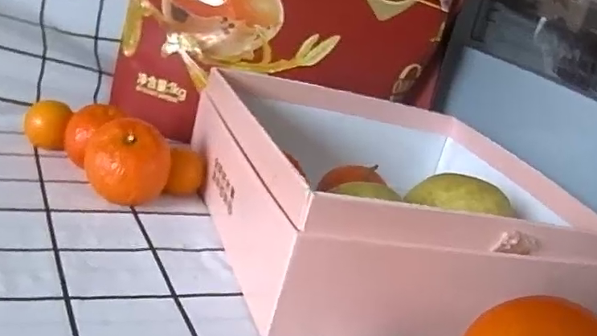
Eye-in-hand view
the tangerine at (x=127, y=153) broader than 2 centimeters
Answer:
Yes
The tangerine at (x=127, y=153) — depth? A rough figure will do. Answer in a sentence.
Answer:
It's roughly 30 centimeters from the lens.
